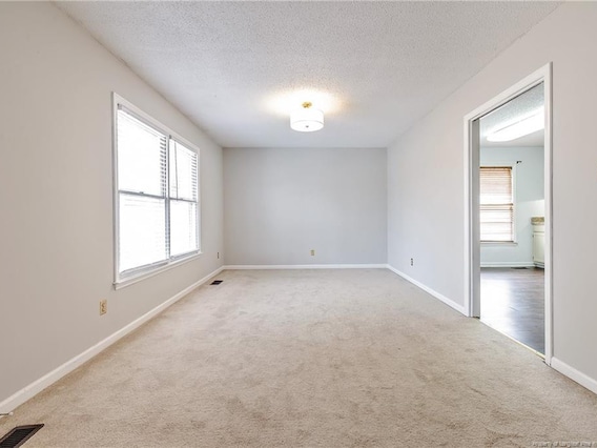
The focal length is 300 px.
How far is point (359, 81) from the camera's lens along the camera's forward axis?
10.0 feet

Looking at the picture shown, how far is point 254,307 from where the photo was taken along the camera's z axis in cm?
355

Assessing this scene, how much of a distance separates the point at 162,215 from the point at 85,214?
129 centimetres

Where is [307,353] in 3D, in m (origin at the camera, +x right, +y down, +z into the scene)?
(0.07, 1.01, 2.30)

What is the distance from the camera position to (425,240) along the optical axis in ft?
13.8

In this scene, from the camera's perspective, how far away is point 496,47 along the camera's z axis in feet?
7.90

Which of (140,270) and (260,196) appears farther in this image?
(260,196)

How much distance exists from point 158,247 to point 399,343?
9.00 feet

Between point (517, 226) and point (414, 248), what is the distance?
3186 millimetres

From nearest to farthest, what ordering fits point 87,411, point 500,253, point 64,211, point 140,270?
point 87,411 → point 64,211 → point 140,270 → point 500,253

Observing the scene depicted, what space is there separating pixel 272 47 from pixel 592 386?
126 inches

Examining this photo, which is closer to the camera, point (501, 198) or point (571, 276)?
point (571, 276)

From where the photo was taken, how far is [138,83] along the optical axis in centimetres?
301

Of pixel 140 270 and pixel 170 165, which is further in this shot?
pixel 170 165

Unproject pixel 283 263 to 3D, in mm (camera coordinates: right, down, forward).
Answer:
(-309, 826, 6223)

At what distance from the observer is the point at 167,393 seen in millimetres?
1807

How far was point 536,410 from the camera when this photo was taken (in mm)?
1549

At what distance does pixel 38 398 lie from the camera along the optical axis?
1.78 meters

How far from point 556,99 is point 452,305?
232cm

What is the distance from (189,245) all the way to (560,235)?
14.1ft

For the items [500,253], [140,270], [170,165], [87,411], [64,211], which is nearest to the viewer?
[87,411]

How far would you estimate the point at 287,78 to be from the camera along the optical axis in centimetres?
300

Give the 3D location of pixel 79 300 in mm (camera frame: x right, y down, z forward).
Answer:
(-1582, 552, 2203)
